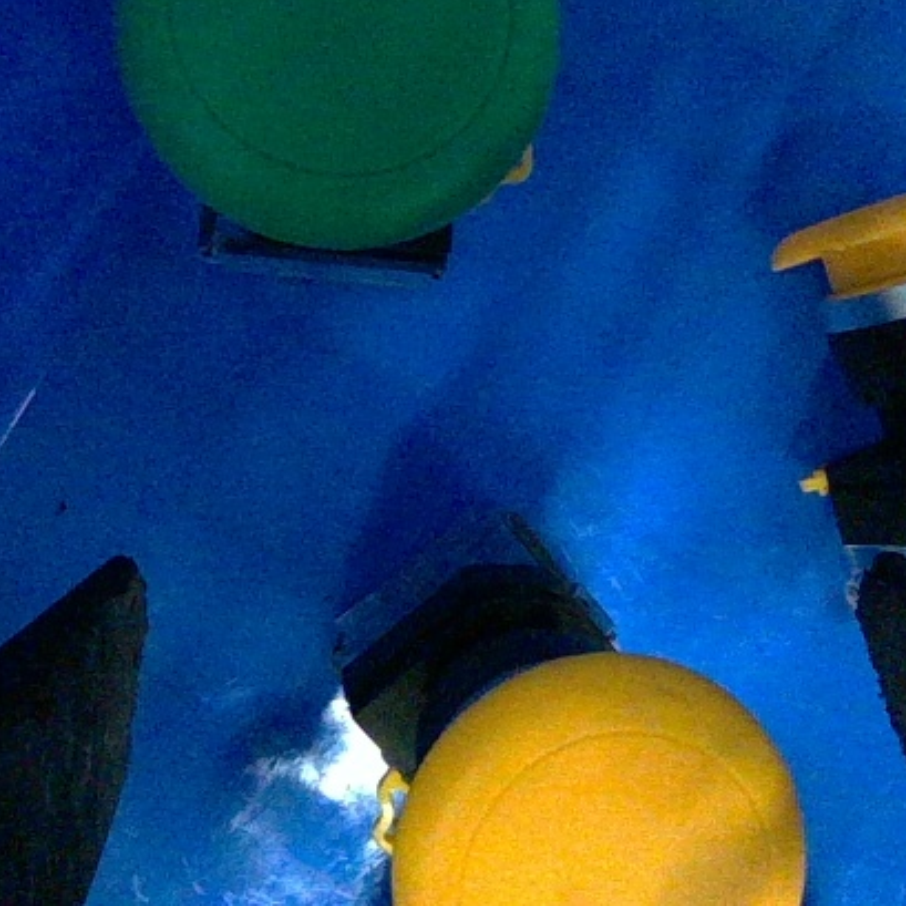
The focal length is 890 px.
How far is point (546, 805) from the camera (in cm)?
7.5
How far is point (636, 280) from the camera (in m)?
0.16
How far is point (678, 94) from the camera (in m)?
0.16
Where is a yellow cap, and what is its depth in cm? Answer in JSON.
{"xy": [608, 778], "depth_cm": 7.6}
